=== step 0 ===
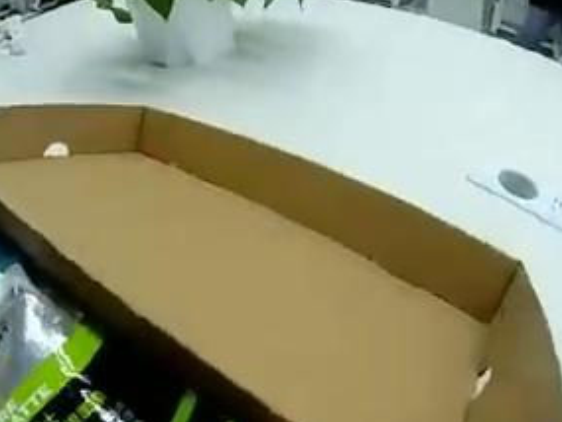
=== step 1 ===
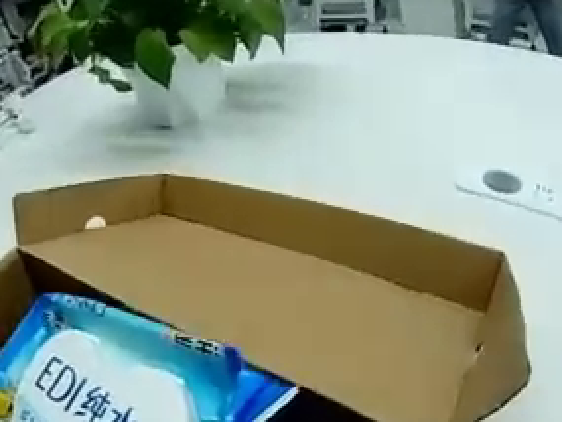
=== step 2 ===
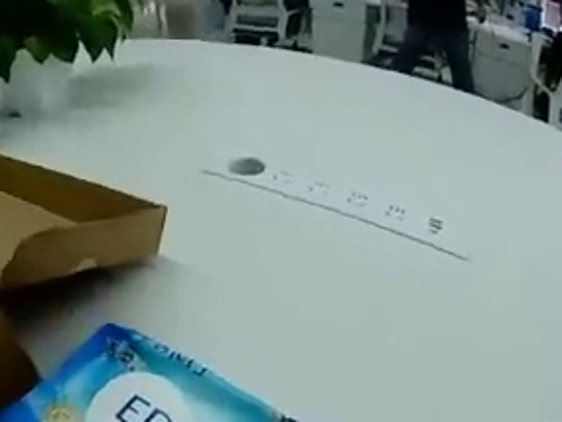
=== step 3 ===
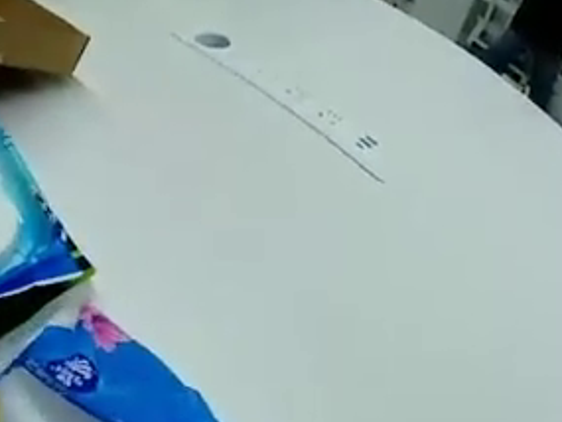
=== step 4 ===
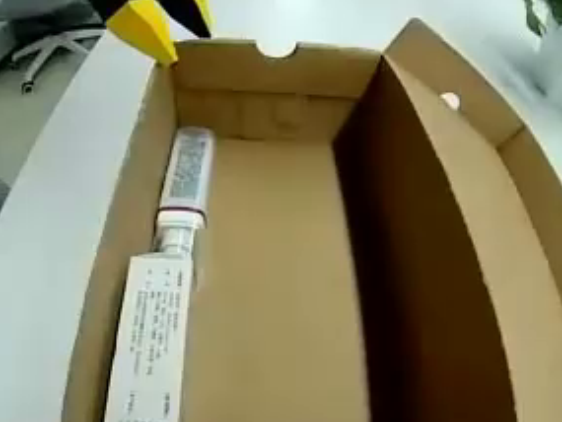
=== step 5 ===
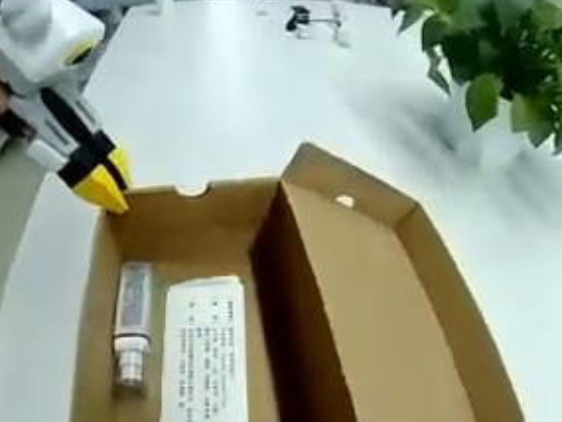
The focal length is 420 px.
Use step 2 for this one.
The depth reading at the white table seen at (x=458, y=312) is 0.310 m.
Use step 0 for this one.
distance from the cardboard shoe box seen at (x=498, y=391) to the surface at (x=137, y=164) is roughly 0.270 m
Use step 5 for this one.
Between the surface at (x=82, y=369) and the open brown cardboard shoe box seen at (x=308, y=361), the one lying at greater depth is the open brown cardboard shoe box seen at (x=308, y=361).
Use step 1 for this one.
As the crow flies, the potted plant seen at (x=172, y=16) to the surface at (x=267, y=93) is 0.218 m.
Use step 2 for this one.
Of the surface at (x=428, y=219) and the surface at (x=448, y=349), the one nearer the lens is the surface at (x=448, y=349).
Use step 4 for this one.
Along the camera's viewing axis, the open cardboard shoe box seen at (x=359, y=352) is 0.219 m out.
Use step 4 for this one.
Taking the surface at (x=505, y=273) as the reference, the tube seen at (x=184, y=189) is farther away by 0.065 m.
